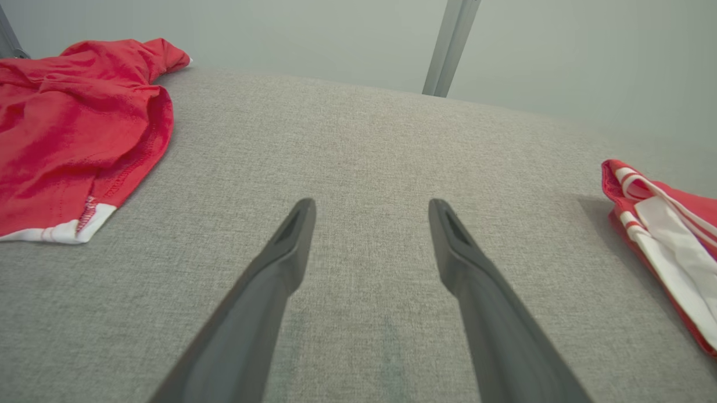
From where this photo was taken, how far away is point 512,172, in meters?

0.255m

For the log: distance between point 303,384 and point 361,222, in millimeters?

96mm

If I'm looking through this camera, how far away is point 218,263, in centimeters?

15.8cm

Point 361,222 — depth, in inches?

7.5in

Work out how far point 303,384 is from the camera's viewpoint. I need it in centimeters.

12.8cm

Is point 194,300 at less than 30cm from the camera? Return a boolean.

true

